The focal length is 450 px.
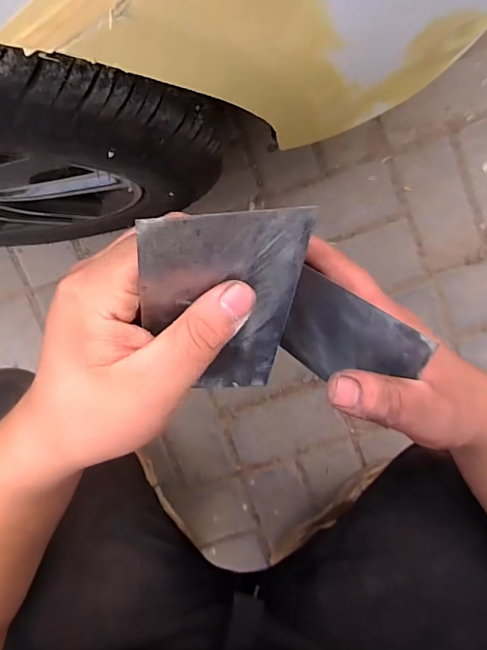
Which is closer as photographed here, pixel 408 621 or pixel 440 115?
pixel 408 621

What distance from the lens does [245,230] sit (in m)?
0.19

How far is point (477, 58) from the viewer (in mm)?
711

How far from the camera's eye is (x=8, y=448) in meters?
0.22

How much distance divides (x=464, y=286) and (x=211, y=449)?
1.612ft

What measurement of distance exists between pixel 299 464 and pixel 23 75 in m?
0.68

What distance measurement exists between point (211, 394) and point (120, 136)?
20.36 inches

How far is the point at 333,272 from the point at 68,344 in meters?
0.14

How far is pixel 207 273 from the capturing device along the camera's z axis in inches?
7.88

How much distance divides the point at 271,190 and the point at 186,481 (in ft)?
1.66

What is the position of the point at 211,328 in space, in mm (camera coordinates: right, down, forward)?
(-14, 1, 197)

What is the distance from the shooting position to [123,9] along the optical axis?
15.6cm

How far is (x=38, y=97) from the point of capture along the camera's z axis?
239 mm

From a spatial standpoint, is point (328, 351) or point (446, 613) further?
point (446, 613)

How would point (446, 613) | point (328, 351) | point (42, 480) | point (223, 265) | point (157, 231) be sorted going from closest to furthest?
point (157, 231), point (223, 265), point (42, 480), point (328, 351), point (446, 613)

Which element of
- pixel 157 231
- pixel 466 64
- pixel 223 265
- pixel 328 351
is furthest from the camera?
pixel 466 64

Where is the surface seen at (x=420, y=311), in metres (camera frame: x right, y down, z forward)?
(0.284, -0.022, 0.728)

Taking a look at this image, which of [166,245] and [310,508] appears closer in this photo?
[166,245]

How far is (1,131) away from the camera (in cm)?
25.0

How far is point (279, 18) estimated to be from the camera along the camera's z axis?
0.643 feet

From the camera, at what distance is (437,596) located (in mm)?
369

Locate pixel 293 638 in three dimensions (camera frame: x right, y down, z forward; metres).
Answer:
(0.046, 0.292, 0.423)

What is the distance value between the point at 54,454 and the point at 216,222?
131 millimetres
